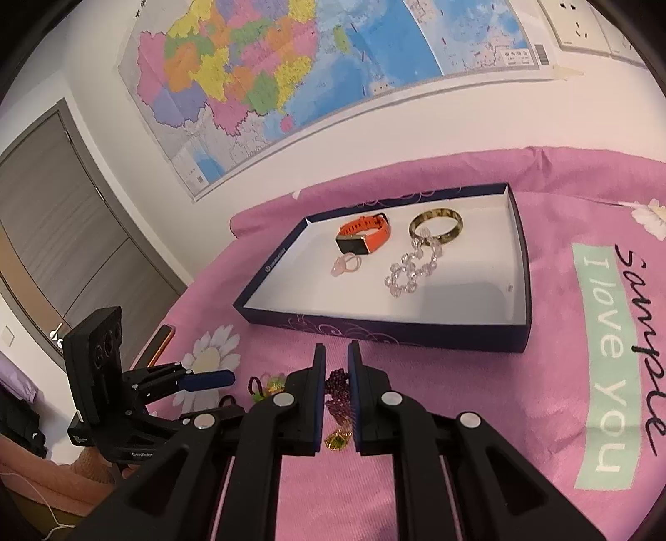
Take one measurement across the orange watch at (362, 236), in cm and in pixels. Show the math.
Physical span ≈ 6.6 cm
Edges: (338, 247), (389, 224)
Apparent span = √((389 − 338)² + (247 − 224)²) = 56 px
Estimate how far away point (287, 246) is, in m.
0.363
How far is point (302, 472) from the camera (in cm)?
14.4
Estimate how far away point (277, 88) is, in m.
0.330
